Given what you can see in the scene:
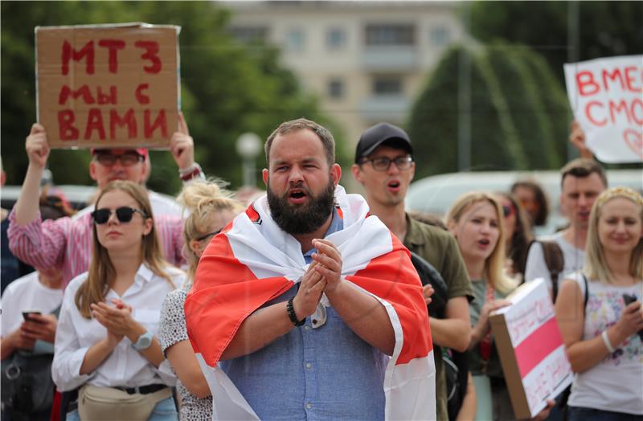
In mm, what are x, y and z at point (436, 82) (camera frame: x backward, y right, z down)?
(-52844, 2870, -3190)

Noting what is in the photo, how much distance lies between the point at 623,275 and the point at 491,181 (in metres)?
18.1

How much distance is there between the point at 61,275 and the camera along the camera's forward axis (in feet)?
34.7

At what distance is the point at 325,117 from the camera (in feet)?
215

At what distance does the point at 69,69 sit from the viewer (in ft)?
34.5

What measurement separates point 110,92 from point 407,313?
14.1 ft

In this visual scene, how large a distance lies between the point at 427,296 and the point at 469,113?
42275 mm

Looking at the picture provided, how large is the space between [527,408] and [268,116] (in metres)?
54.9

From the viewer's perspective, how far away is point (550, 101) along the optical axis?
49.8 metres

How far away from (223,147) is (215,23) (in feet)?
26.4

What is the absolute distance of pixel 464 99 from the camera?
52187mm

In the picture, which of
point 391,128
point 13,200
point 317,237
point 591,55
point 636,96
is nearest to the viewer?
point 317,237

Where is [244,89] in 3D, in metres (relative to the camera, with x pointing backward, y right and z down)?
(-62.84, -2.27, -3.58)

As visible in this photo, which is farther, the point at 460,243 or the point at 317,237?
the point at 460,243

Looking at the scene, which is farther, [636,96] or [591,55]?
[591,55]

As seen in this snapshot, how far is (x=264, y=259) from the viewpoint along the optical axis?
6.67 metres

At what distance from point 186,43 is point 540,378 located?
51569 millimetres

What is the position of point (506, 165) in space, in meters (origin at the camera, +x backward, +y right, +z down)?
(-41.12, 3.59, -0.86)

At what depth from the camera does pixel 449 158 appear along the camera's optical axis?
49.6m

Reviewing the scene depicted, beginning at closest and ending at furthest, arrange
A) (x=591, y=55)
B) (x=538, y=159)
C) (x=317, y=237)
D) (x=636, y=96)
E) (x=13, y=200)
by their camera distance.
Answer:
(x=317, y=237) → (x=636, y=96) → (x=13, y=200) → (x=591, y=55) → (x=538, y=159)

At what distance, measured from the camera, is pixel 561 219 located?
27.0m

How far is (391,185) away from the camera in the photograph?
8992mm

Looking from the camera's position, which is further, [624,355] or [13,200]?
[13,200]
